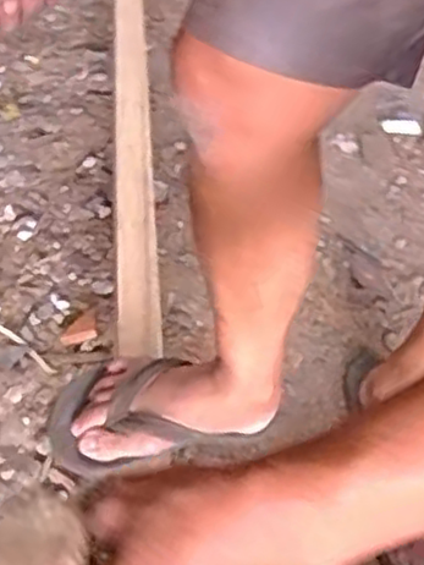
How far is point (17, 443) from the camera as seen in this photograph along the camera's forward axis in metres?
0.983

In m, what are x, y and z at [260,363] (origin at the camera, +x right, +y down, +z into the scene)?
(0.045, 0.076, 0.794)

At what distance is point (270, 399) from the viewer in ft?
2.739

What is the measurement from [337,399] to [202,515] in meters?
0.726

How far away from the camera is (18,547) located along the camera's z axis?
1.257 feet

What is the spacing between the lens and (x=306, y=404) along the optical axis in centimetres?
109.8

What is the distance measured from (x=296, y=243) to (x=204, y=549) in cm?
34.1

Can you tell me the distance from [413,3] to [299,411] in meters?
0.656

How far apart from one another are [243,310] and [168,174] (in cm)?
62.8

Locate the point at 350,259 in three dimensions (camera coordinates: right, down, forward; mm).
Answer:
(204, -38, 1229)

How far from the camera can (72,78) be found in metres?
1.440

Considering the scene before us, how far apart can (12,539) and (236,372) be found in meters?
0.440

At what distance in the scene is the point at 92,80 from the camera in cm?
144.2

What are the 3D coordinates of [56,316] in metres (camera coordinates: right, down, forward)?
(-0.216, 0.045, 1.099)

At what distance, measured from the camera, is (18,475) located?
95.5 cm

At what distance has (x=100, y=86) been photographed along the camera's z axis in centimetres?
143.6

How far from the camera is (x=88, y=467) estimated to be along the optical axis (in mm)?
808
